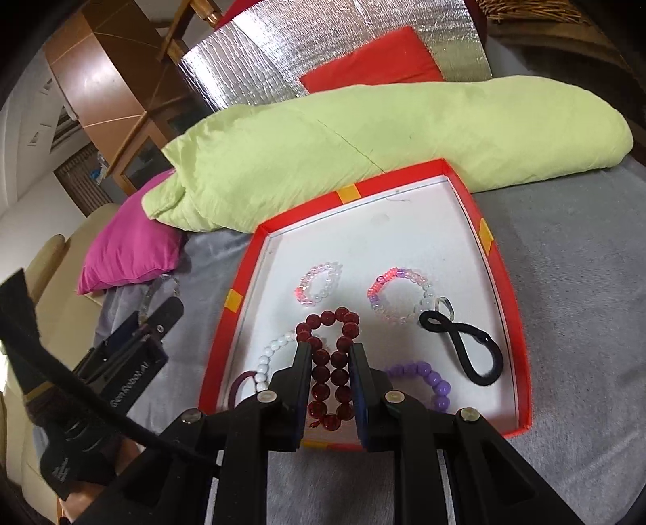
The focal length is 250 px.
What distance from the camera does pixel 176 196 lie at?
1.208ft

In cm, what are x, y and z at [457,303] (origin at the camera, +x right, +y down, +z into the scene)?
(9.5, 1.4, 16.3)

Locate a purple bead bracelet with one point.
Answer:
[428, 378]

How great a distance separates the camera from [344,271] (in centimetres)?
23.9

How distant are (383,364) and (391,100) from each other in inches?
11.12

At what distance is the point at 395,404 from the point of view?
2.88 inches

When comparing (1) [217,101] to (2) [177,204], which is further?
(1) [217,101]

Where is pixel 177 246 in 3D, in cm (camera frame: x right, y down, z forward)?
(-32.1, -8.2, 45.8)

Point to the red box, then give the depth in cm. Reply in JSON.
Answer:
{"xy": [232, 301], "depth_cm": 27.5}

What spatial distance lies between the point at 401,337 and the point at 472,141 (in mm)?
222

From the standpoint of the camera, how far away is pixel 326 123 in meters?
0.25

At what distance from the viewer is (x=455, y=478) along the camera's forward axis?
0.05 metres

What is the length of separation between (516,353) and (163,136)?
99.2cm

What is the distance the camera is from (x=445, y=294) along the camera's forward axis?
0.17 metres

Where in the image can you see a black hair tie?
[464,347]

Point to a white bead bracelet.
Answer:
[269,355]

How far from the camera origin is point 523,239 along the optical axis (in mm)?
171

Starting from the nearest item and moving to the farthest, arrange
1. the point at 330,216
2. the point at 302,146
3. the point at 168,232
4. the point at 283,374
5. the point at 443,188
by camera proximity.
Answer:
the point at 283,374 → the point at 443,188 → the point at 302,146 → the point at 330,216 → the point at 168,232

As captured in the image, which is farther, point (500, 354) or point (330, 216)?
point (330, 216)

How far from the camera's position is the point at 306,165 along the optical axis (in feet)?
0.91

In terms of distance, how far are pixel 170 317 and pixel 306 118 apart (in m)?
0.27

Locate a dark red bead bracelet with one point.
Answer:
[329,372]
